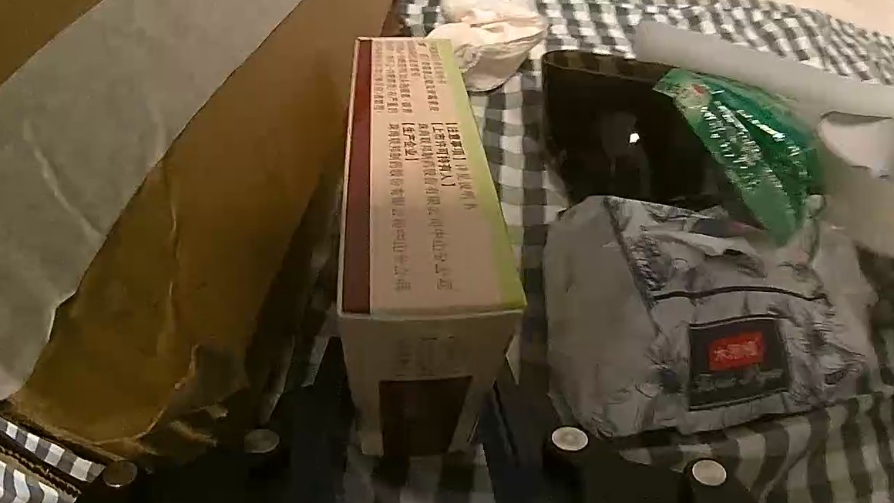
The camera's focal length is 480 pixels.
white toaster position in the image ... not in view
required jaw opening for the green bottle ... green bottle not visible
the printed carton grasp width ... 29 mm
